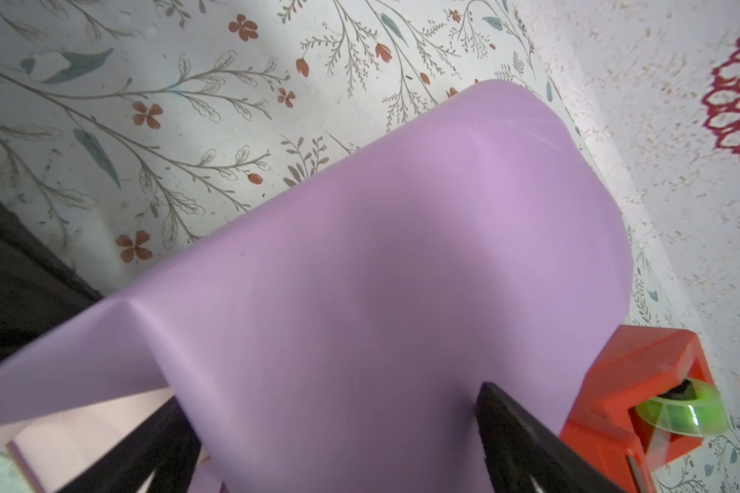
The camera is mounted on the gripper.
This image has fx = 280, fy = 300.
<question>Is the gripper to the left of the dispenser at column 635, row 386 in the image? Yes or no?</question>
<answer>Yes.</answer>
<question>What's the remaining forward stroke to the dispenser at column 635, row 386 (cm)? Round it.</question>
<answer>~7 cm.</answer>
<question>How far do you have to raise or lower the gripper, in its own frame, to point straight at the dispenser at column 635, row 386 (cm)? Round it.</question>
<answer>8 cm down.</answer>
